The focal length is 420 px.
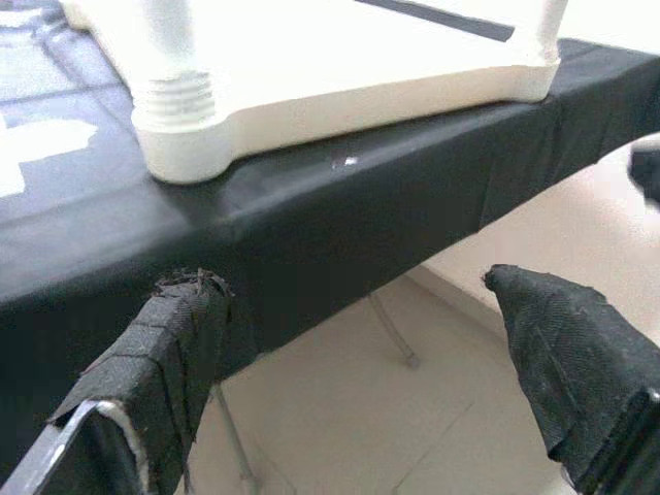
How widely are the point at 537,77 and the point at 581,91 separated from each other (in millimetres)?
68

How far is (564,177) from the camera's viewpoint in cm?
41.2

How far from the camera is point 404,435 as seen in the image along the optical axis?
2.856 ft

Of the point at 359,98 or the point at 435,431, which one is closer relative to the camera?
the point at 359,98

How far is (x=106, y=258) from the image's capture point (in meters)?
0.182

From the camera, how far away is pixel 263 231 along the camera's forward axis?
216 mm

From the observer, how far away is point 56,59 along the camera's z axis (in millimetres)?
358

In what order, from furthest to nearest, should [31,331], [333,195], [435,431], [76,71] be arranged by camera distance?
[435,431] > [76,71] > [333,195] > [31,331]

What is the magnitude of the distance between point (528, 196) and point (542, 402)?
1.119 ft

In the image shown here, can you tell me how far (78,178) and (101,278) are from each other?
76mm

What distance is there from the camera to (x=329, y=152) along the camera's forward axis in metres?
0.264

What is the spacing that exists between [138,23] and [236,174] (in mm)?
85

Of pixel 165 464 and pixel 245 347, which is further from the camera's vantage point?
pixel 245 347

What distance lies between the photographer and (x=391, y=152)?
10.52 inches

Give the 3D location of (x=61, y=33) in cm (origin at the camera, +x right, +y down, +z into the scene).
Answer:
(-27.1, -21.3, 41.4)

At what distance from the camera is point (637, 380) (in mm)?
61

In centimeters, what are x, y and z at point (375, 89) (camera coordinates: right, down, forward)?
(2.8, -10.2, 27.0)

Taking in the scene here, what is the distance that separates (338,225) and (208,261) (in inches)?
3.14

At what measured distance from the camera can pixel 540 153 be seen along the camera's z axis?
1.202 ft

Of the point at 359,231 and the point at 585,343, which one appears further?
the point at 359,231

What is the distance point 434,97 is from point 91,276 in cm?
24.5

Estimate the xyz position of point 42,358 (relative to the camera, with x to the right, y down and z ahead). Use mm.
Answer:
(-121, 47, 173)

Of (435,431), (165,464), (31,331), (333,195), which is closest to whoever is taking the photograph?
(165,464)
